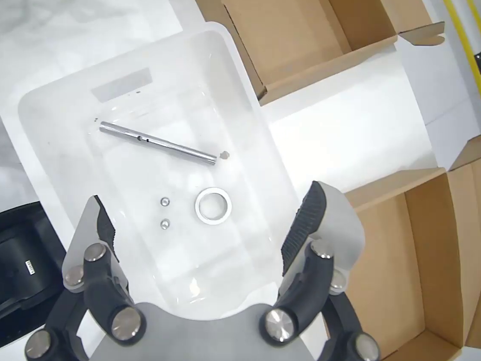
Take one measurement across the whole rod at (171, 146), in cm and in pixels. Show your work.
Actual span ~ 15.7 cm
Endpoints: (100, 125), (216, 160)
Span in pixels = sqrt((216 - 100)**2 + (160 - 125)**2) = 121 px
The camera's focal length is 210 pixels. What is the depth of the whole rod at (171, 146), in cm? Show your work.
Distance = focal length * actual span / span in pixels = 210 * 15.7 / 121 = 27.2 cm
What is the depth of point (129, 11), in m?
0.268
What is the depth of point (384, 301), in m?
0.326
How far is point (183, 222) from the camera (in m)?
0.281
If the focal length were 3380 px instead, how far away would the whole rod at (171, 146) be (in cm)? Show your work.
Distance = focal length * actual span / span in pixels = 3380 * 15.7 / 121 = 438.6 cm
